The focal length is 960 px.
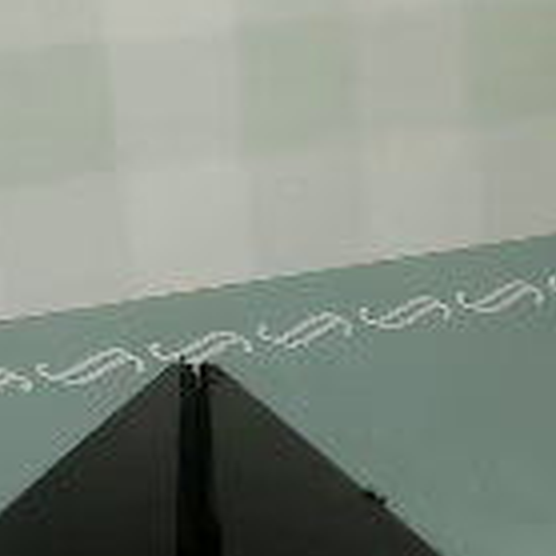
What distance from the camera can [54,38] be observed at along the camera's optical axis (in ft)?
0.90

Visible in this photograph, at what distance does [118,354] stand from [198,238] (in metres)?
0.04

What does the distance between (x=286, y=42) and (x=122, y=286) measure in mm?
91

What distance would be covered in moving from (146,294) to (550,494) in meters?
0.16

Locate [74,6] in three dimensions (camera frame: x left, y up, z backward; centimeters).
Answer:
(5.9, 8.0, -27.6)

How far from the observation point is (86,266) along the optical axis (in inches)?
11.29

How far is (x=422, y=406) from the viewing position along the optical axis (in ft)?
1.07

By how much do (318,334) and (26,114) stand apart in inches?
4.52

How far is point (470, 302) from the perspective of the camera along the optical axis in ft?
1.08

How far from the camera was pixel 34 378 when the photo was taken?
286 mm

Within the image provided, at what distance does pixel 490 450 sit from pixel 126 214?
0.15 meters

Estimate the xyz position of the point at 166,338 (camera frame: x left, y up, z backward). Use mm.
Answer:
(35, -19, -297)

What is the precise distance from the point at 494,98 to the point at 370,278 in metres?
0.07

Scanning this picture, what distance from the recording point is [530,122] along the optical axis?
1.071ft

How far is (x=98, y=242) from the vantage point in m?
0.29

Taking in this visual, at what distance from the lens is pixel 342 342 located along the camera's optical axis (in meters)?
0.32

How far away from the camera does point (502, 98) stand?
0.32 metres

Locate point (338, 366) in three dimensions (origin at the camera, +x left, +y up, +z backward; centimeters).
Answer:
(-1.9, -2.9, -31.6)
